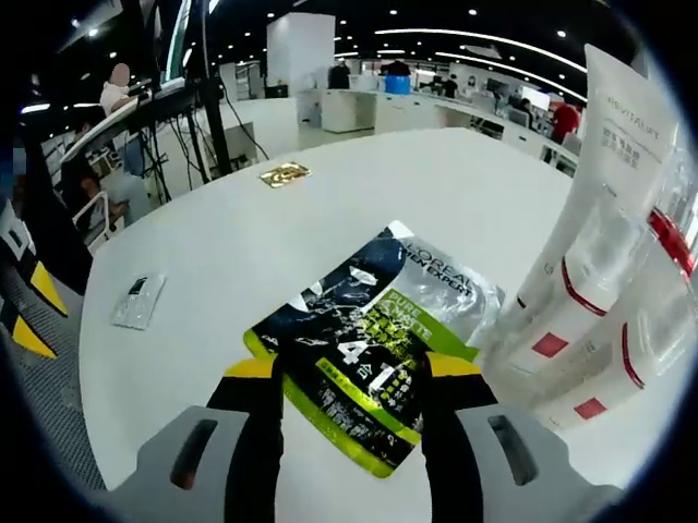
straight-line distance the spot at pixel [418, 153] to the spot at pixel [173, 333] (millimeters) ... 453
the spot at pixel [173, 333] vs the spot at pixel [418, 97] closest ... spot at pixel [173, 333]
distance between the spot at pixel [540, 239] and the spot at pixel [269, 196] (millimeters) ... 338
the spot at pixel [418, 153] behind the spot at pixel [540, 239] (depth) (millimeters) ... 184
the spot at pixel [385, 111] camera range (millimeters) ... 2348
nearest pick (the spot at pixel [184, 263], the spot at pixel [269, 196]) ... spot at pixel [184, 263]
